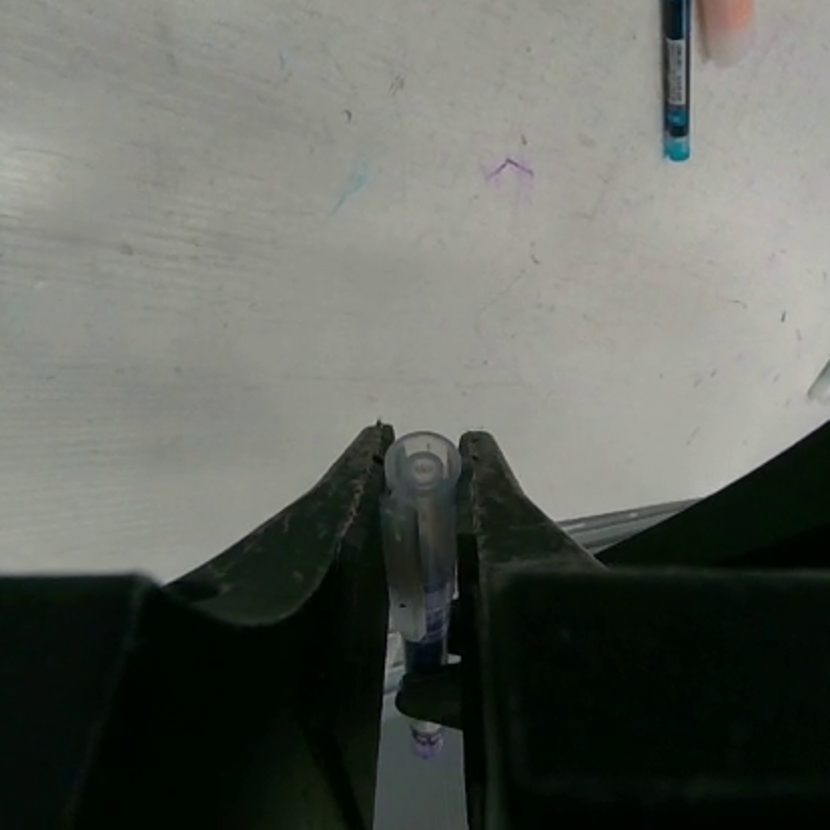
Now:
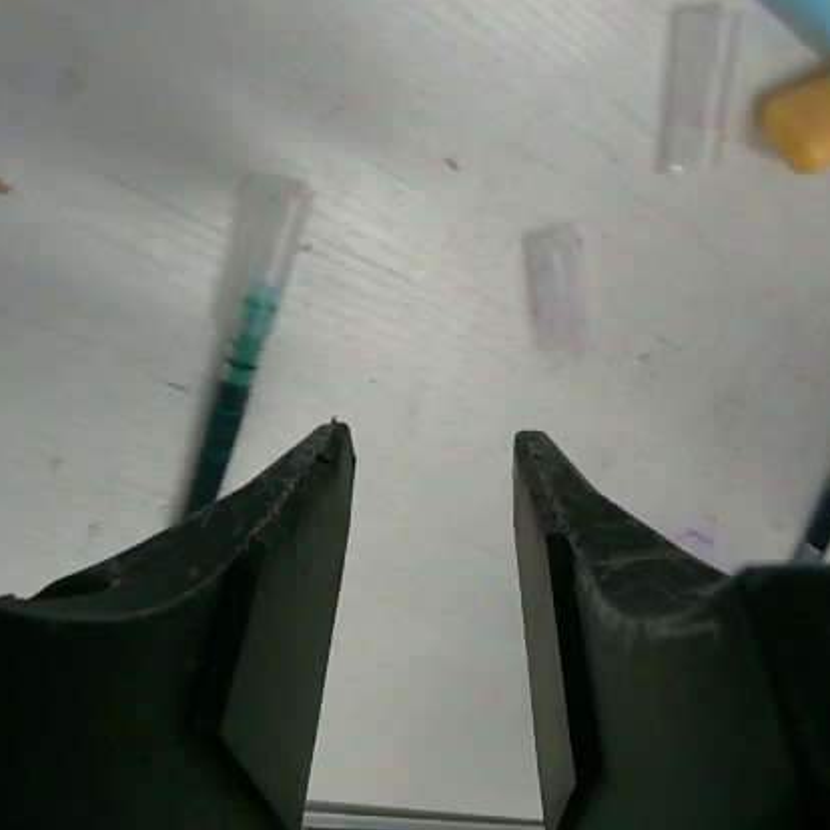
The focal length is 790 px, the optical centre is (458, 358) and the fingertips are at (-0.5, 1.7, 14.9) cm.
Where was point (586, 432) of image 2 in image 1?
[367, 40]
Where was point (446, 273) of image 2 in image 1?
out of view
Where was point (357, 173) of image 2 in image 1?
out of view
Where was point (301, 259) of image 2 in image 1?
out of view
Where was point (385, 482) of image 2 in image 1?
[169, 139]
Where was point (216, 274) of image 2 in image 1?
out of view
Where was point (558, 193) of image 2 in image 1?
out of view
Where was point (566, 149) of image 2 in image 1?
out of view
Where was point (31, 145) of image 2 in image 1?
out of view
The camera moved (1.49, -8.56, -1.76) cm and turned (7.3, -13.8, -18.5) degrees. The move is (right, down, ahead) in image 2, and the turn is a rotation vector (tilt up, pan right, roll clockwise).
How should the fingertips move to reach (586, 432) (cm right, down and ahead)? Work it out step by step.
Same point in image 1: (367, 40)
Lens distortion: small
With the camera's turn undone = (367, 40) rotated by (-7.3, 13.8, 18.5) degrees = (642, 165)
Shift in y = 165 - 432 = -267 px
Pixels from centre = 165 - 358 = -193 px
Depth = (focal length * move down - pixels from centre * move ahead) / shift = (790 * (-8.56) - (-193) * (-1.76)) / (-267) = (-6762.4 - 339.68) / (-267) = -7102.08 / (-267) = 26.6 cm
Right of the camera = (x - centre x) * depth / focal length = (586 - 458) * 26.6 / 790 = 4.3 cm
Down from the camera = (y - centre y) * depth / focal length = (432 - 358) * 26.6 / 790 = 2.5 cm
Offset = (right, down, depth) - fingertips = (4.3, 2.5, 26.6) - (-0.5, 1.7, 14.9) = (4.8, 0.8, 11.7) cm
Between the fingers? no
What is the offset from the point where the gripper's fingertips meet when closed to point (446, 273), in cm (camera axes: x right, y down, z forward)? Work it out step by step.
Same point in image 1: out of view, so can't triangulate
Depth by eye ~ 21.8 cm
Right of the camera = (x - centre x) * depth / focal length = (446 - 458) * 21.8 / 790 = -0.3 cm
Down from the camera = (y - centre y) * depth / focal length = (273 - 358) * 21.8 / 790 = -2.3 cm
Offset = (right, down, depth) - fingertips = (-0.3, -2.3, 21.8) - (-0.5, 1.7, 14.9) = (0.2, -4.0, 6.9) cm
Between the fingers? no
